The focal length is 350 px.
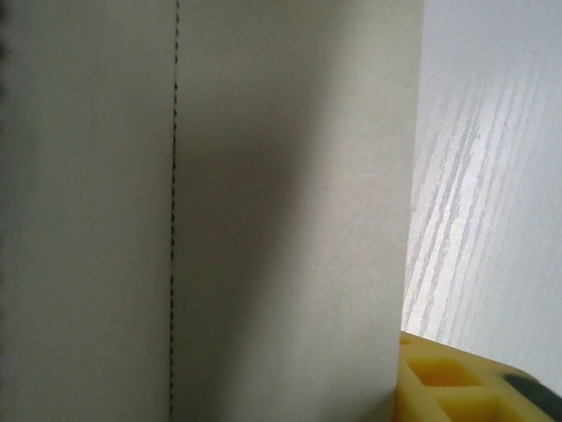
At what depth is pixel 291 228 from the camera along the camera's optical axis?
60mm

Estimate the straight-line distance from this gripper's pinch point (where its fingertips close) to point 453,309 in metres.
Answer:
0.10

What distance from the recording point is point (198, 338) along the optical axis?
0.06 m

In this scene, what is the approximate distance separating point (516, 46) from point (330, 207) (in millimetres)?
149

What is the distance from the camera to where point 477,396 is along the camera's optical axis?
0.06 metres

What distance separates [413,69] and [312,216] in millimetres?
31

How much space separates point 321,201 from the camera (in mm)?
61

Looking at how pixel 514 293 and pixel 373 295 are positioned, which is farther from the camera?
pixel 514 293

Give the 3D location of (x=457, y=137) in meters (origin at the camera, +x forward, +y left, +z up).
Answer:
(0.153, -0.081, 0.033)

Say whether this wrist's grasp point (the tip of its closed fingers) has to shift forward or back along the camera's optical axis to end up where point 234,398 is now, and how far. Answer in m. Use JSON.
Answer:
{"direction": "back", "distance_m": 0.032}

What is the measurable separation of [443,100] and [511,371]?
0.12 metres

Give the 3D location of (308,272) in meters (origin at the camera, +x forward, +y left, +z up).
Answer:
(0.061, -0.005, -0.011)

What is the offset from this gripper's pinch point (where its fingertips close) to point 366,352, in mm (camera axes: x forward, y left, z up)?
(-31, -14, 9)

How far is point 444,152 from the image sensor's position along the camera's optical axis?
0.503 ft

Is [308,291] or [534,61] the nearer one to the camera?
[308,291]

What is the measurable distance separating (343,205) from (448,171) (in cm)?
11.5

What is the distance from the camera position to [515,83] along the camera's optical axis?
151 millimetres

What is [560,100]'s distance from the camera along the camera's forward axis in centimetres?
15.1

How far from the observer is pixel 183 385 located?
0.06 meters

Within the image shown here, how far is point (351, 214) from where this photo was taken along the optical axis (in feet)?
0.20

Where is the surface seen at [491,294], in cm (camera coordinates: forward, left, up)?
(15.9, -10.0, -3.9)

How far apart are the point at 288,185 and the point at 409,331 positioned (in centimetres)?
13.1

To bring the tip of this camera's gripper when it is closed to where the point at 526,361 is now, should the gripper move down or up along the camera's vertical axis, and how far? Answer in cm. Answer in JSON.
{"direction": "down", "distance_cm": 3.7}

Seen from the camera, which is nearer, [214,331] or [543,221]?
[214,331]

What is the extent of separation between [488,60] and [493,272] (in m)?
0.10
